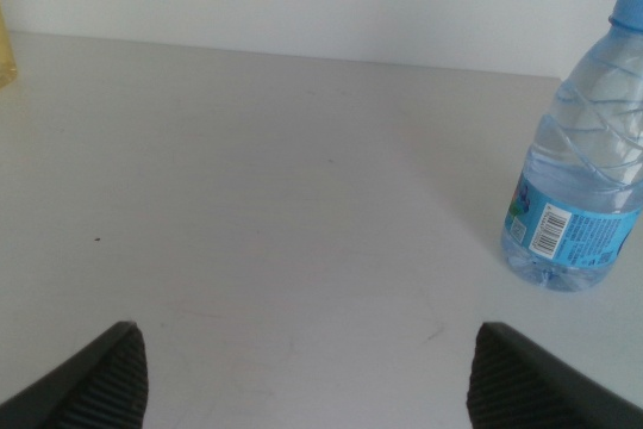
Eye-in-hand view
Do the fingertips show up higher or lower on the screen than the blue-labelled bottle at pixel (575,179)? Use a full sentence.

In the frame, the fingertips appear lower than the blue-labelled bottle at pixel (575,179).

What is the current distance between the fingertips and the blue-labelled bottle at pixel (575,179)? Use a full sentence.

The straight-line distance between the gripper tips and the blue-labelled bottle at pixel (575,179) is 22.8 centimeters.

